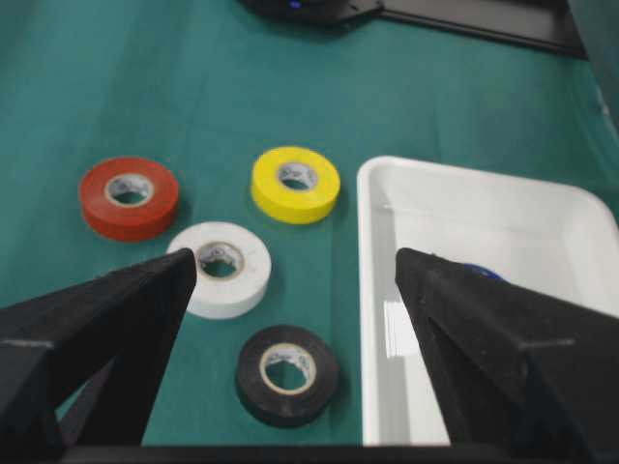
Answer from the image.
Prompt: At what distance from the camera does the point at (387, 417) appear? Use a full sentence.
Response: The point at (387, 417) lies at roughly 0.405 m from the camera.

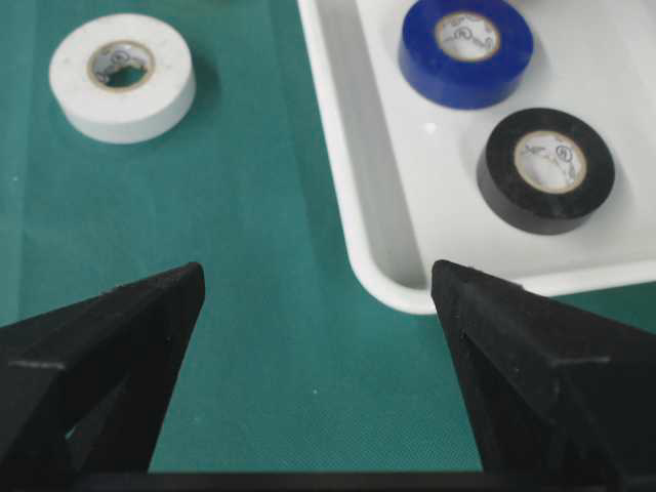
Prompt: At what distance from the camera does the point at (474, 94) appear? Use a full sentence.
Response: The point at (474, 94) lies at roughly 0.363 m from the camera.

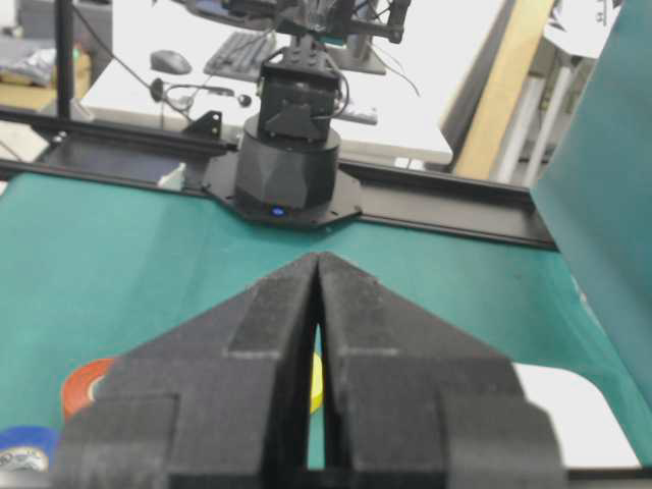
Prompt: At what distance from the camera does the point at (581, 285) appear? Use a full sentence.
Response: The point at (581, 285) lies at roughly 0.748 m from the camera.

